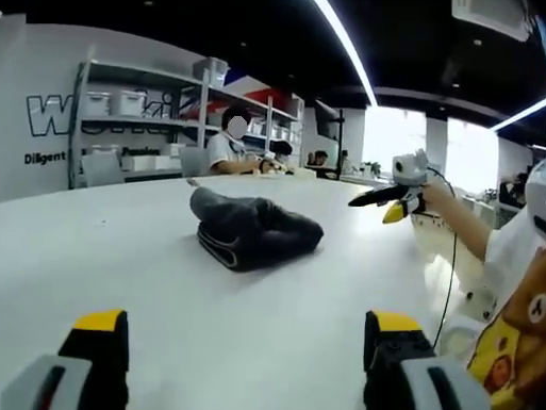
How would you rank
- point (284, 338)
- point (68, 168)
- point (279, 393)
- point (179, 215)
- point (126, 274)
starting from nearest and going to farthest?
1. point (279, 393)
2. point (284, 338)
3. point (126, 274)
4. point (179, 215)
5. point (68, 168)

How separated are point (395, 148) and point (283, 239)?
6359 mm

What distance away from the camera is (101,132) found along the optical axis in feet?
6.377

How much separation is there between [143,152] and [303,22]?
299.4cm

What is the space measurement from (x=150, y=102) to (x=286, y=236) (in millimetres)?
3034

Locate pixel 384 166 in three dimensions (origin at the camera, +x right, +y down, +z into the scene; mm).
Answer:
(3129, -1080, 5652)

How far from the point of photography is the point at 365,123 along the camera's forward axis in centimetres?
579.0

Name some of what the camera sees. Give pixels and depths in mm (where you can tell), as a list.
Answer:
- white table (61, 264)
- dark grey towel (255, 230): 283 mm

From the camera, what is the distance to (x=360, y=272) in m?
0.309

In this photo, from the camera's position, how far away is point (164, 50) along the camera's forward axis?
2403mm

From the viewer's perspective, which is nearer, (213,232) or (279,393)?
(279,393)

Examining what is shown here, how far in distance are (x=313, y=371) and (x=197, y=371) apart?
0.089 meters

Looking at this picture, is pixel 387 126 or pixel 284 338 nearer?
pixel 284 338

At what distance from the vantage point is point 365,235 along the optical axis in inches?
19.08

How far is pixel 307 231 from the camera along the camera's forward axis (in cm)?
35.5

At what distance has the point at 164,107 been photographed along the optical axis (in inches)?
104.37

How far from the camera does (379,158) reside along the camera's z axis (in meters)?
5.705

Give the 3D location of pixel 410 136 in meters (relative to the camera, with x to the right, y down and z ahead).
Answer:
(3.829, -1.899, 5.170)
